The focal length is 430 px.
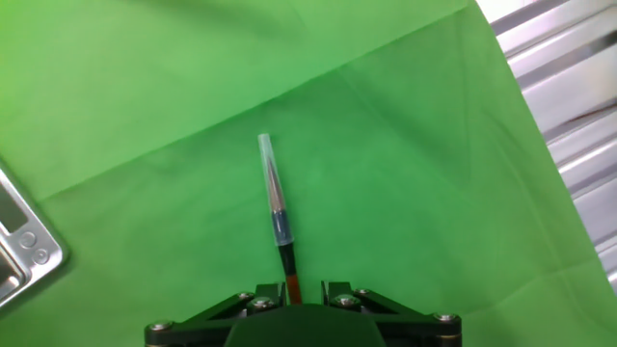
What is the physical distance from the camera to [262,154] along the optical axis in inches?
10.78

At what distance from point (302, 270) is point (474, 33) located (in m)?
0.188

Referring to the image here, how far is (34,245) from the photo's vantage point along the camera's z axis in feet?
0.857

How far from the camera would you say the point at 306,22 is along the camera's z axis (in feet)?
0.905

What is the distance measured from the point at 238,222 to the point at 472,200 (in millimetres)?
151

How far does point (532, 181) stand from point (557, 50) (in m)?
0.088

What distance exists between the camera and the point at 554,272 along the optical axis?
28.4 cm

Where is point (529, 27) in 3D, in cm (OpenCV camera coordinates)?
(14.2, -9.2, 28.5)

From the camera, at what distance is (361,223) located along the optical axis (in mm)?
278

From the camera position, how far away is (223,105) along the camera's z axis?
0.898 feet

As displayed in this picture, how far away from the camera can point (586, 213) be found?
28.7 cm

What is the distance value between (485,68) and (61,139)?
27.0 cm

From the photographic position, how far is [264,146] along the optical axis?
0.273 meters

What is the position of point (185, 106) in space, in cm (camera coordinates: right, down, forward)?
(-7.9, -3.9, 27.3)

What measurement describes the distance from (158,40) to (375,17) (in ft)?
0.449

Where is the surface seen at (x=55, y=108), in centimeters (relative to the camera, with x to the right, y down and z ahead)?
(-15.7, -3.7, 26.9)

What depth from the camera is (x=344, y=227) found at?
0.278 meters

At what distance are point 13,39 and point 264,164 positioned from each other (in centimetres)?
17.2
